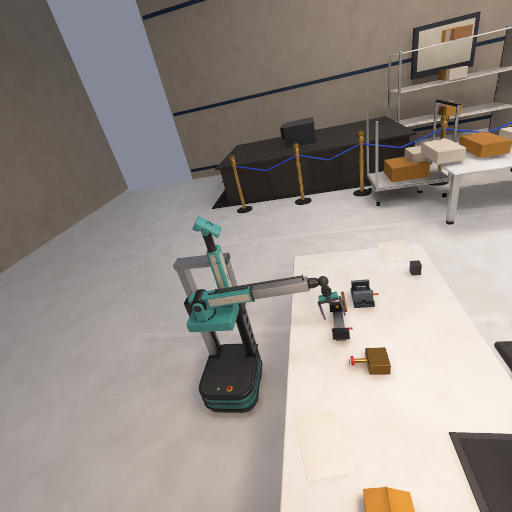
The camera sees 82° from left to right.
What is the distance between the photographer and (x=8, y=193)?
6671 millimetres

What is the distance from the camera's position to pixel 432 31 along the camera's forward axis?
7.061 meters

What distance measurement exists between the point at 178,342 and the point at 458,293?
122.72 inches

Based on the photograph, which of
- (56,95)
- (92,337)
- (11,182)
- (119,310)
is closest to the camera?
(92,337)

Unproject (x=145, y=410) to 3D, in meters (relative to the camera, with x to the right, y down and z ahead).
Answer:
(-1.015, 1.419, 2.694)

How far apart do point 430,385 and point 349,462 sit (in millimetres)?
622

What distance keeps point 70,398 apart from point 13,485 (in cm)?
75.0

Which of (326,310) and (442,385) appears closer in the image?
(442,385)

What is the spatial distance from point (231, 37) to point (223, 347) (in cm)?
841.0

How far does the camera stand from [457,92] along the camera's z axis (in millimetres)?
7792

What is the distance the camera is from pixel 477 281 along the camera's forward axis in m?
3.222

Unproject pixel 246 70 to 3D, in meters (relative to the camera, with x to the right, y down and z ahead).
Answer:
(-0.265, -5.182, 8.193)

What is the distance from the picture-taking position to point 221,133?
30.091ft

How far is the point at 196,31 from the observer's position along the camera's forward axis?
25.857ft

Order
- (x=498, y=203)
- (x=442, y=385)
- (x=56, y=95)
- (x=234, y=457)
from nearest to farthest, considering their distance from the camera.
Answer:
(x=442, y=385) < (x=234, y=457) < (x=498, y=203) < (x=56, y=95)

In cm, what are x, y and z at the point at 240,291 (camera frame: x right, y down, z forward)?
(-10.8, 24.6, 203.4)

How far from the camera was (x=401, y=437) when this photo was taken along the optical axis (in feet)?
4.649

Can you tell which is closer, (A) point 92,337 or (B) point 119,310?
(A) point 92,337

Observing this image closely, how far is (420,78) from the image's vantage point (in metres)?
7.744

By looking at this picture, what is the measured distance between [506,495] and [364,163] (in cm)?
597.8

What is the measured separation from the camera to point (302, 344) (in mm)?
2027

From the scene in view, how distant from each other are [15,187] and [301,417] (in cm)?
824.2
